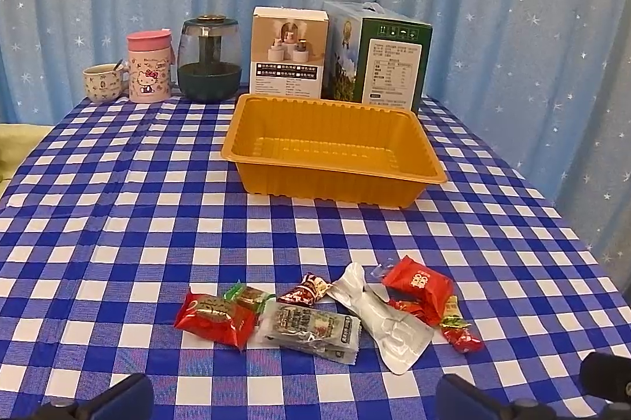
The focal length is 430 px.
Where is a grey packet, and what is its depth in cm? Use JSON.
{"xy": [310, 332], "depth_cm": 35.6}
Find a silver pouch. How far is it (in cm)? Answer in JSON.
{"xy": [385, 317], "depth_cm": 37.2}
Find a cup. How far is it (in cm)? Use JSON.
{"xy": [102, 83], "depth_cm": 73.8}
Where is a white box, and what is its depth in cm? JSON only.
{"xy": [288, 51], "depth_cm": 70.0}
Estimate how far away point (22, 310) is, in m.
0.363
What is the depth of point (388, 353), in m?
0.364
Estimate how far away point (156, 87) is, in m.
0.761
